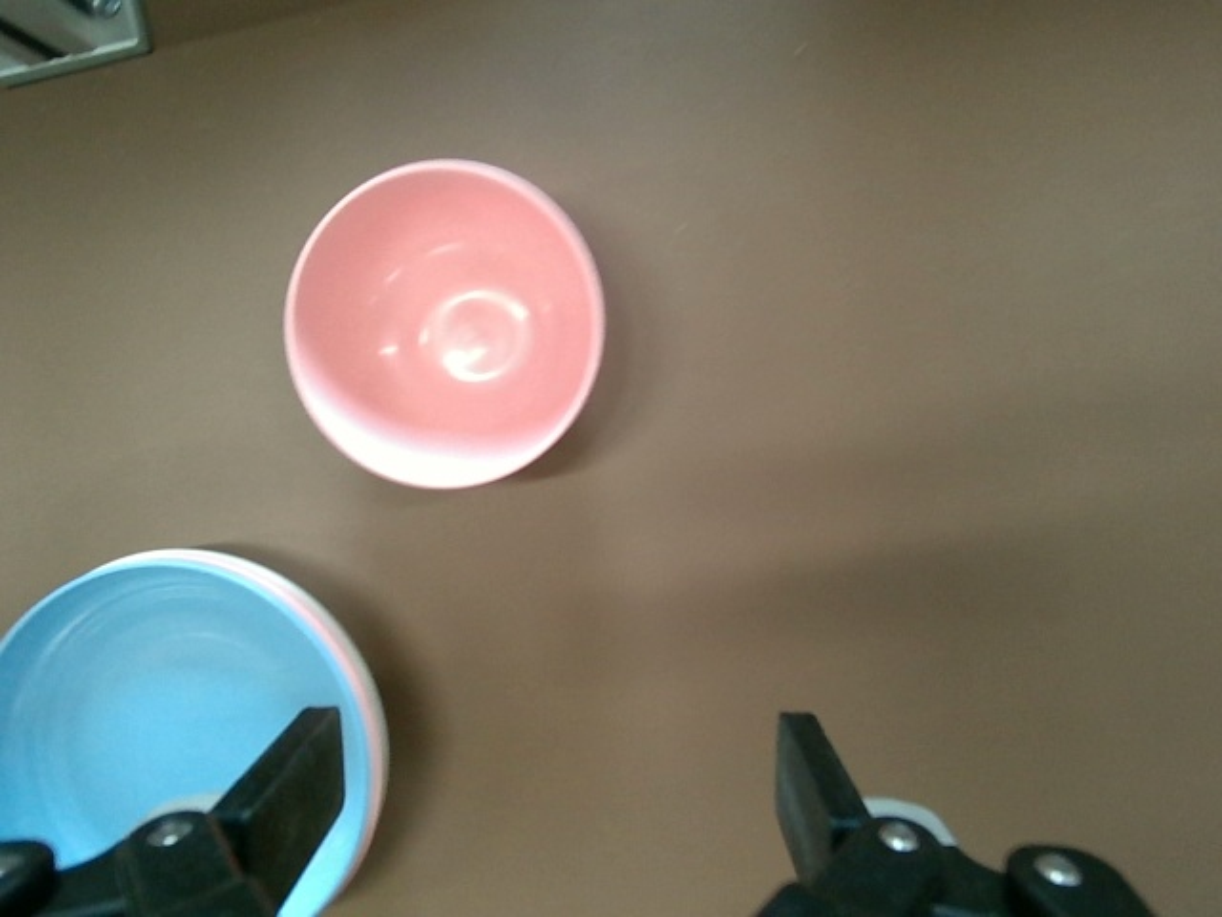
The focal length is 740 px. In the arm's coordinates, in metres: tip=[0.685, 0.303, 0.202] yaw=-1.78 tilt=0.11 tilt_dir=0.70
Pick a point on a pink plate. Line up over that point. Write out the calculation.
Pink plate: pixel (367, 711)
Spot straight below the gripper: (626, 561)
Offset right in the picture ≈ -0.123 m
Offset up in the picture ≈ -0.068 m
Picture right, in the arm's axes = (cos(yaw), sin(yaw)) = (cos(-1.78), sin(-1.78)) = (-0.208, -0.978)
Picture up, in the arm's axes = (-sin(yaw), cos(yaw)) = (0.978, -0.208)
Move = offset right × picture right + offset up × picture up = -0.123 × (-0.208, -0.978) + (-0.068) × (0.978, -0.208) = (-0.041, 0.134) m
Goal = tip + move = (0.685, 0.303) + (-0.041, 0.134) = (0.644, 0.437) m
Length of the move = √((-0.041)² + 0.134²) = 0.140 m
Lined up to begin with (within 0.02 m)? 0.140 ≥ 0.02, so no
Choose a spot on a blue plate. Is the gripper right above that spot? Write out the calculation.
Blue plate: pixel (153, 705)
Spot straight below the gripper: (626, 561)
Offset right in the picture ≈ -0.246 m
Offset up in the picture ≈ -0.076 m
Picture right, in the arm's axes = (cos(yaw), sin(yaw)) = (cos(-1.78), sin(-1.78)) = (-0.208, -0.978)
Picture up, in the arm's axes = (-sin(yaw), cos(yaw)) = (0.978, -0.208)
Move = offset right × picture right + offset up × picture up = -0.246 × (-0.208, -0.978) + (-0.076) × (0.978, -0.208) = (-0.023, 0.256) m
Goal = tip + move = (0.685, 0.303) + (-0.023, 0.256) = (0.662, 0.559) m
Length of the move = √((-0.023)² + 0.256²) = 0.257 m
Lined up (within 0.02 m)? 0.257 ≥ 0.02, so no
